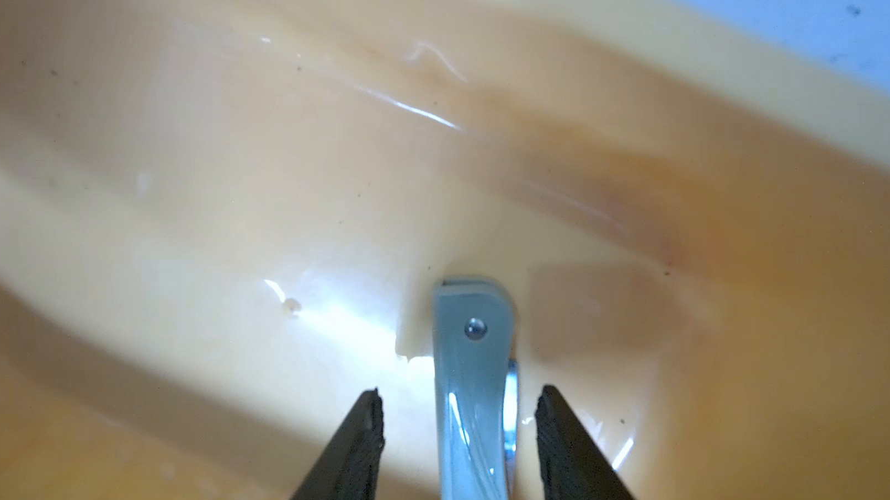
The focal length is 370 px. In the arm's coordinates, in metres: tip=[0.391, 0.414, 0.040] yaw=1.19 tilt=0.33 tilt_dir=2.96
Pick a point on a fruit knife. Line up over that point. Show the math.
Fruit knife: pixel (472, 392)
Where the gripper would land: (457, 405)
Gap right in the picture ~ 0.004 m
Gap up in the picture ~ 0.003 m
Picture right, in the arm's axes = (cos(yaw), sin(yaw)) = (cos(1.19), sin(1.19)) = (0.372, 0.928)
Picture up, in the arm's axes = (-sin(yaw), cos(yaw)) = (-0.928, 0.372)
Move = gap right * picture right + gap up * picture up = 0.004 * (0.372, 0.928) + 0.003 * (-0.928, 0.372) = (-0.001, 0.005) m
Target = tip + move = (0.391, 0.414) + (-0.001, 0.005) = (0.390, 0.419) m
Length of the move = sqrt((-0.001)**2 + 0.005**2) = 0.005 m
Lined up already (within 0.02 m)? 0.005 < 0.02, so yes
